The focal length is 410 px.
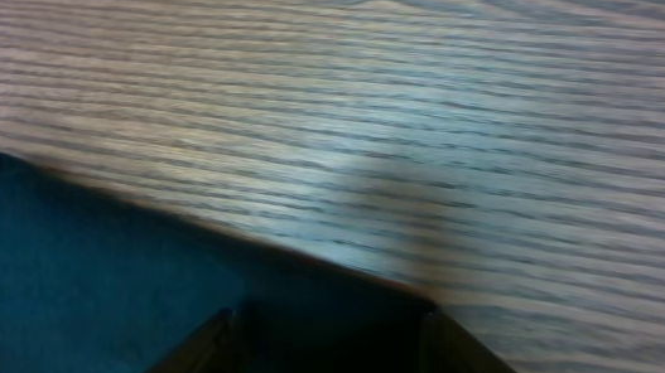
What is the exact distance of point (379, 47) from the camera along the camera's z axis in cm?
11.8

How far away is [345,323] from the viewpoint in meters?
0.109

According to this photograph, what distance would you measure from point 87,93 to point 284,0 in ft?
0.233

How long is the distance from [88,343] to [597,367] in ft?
0.454

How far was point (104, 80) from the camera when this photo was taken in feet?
0.431

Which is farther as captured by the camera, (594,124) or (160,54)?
(160,54)

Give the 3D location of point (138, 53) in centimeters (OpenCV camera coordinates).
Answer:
(-6.3, -4.3, 13.0)

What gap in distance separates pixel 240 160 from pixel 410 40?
6.1 centimetres

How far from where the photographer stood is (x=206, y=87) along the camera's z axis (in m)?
0.126

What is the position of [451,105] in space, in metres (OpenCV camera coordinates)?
(0.033, -0.023, 0.113)

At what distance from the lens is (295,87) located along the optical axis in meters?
0.121

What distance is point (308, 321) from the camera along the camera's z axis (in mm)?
111

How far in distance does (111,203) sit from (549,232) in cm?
12.7

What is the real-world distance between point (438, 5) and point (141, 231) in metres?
0.108

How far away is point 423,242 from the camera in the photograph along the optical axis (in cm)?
11.2

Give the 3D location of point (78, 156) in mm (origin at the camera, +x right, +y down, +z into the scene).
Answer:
(-82, -10, 130)

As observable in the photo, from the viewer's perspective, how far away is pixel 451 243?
0.111 metres

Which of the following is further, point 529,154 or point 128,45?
point 128,45

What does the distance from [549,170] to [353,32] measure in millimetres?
67

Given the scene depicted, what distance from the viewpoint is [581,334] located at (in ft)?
0.341

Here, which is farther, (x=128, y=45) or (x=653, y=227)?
(x=128, y=45)
